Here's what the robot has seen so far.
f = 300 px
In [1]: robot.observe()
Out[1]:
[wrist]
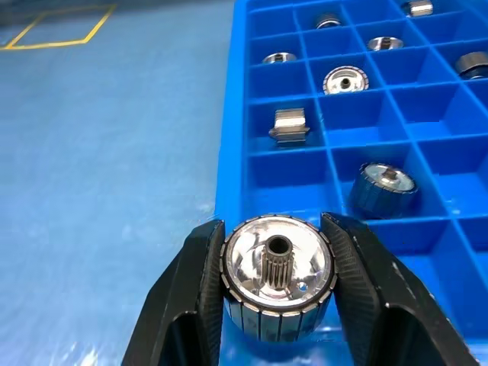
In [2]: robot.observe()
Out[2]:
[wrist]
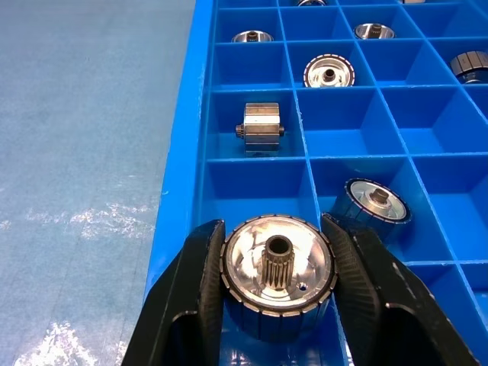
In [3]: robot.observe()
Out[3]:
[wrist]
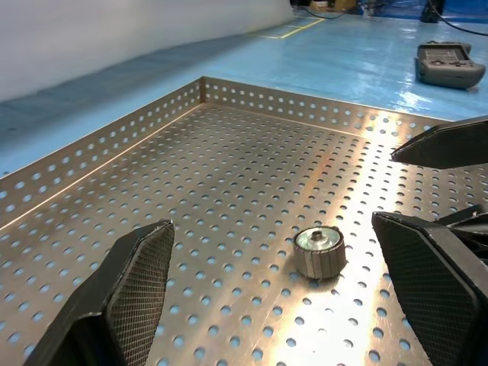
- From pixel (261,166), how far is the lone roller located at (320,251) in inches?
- 6.0 inches
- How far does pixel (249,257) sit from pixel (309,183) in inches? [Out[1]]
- 5.1 inches
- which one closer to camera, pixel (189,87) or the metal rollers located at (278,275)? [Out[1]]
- The metal rollers located at (278,275)
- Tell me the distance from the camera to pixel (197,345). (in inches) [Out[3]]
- 7.1 inches
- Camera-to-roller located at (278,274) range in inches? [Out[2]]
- 3.5 inches
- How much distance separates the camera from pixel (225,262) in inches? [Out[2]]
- 3.7 inches
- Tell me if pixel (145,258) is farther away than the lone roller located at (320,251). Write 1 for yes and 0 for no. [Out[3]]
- 0
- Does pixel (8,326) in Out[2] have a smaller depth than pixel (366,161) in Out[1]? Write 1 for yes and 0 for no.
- 1
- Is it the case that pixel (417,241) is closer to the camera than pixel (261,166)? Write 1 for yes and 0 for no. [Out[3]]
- 1
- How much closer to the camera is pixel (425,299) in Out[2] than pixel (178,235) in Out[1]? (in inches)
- 6.4 inches
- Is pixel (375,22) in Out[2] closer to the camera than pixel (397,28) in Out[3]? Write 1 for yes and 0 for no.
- 1
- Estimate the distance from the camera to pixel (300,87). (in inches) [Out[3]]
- 21.8 inches
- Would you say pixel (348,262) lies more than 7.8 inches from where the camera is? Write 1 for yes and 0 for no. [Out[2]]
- 0
